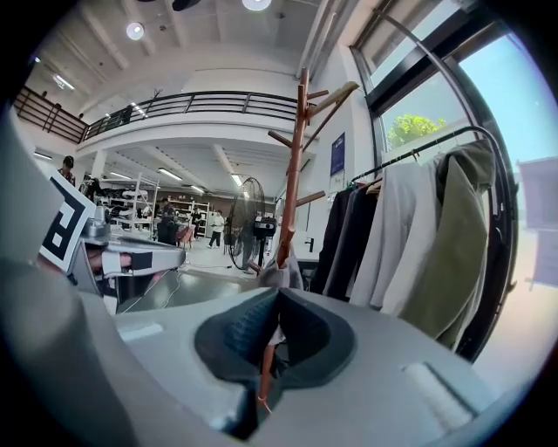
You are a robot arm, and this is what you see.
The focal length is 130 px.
more distant of the pole at (295, 166) / the surface at (227, 195):
The surface at (227, 195).
Euclidean distance the surface at (196, 117) to the pole at (295, 166):
247 cm.
measured depth of the surface at (314, 156):
202 cm.
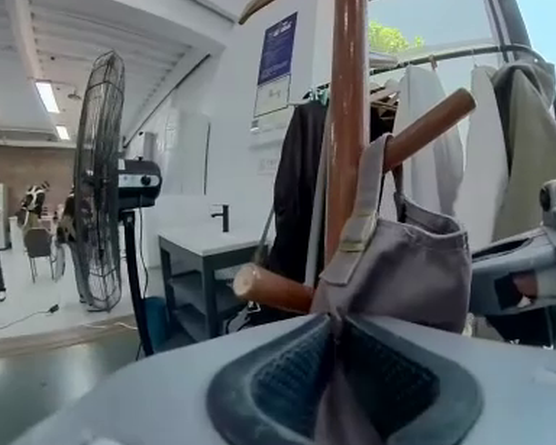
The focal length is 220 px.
more distant of the surface at (206, 25) / the wooden coat stand at (345, 57):
The surface at (206, 25).
Euclidean distance the wooden coat stand at (345, 57) to the surface at (187, 296):
140 cm.
measured depth of the surface at (187, 296):
128 cm.
